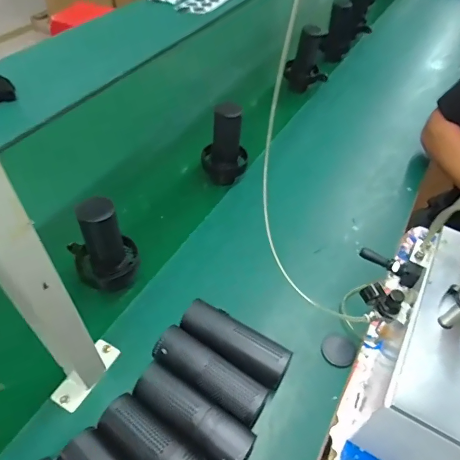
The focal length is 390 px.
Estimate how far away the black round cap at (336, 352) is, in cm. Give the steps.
Edges: (320, 350), (356, 350)
Physical size ≈ 5.5 cm
Size in pixels = 356 − 320 = 36 px
Depth = focal length × physical size ÷ size in pixels = 390 × 5.5 ÷ 36 = 59.6 cm
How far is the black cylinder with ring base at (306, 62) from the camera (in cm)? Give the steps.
Edges: (304, 26), (306, 89)
Physical size ≈ 17.2 cm
Size in pixels = √((306 − 304)² + (89 − 26)²) = 63 px
Depth = focal length × physical size ÷ size in pixels = 390 × 17.2 ÷ 63 = 106.5 cm
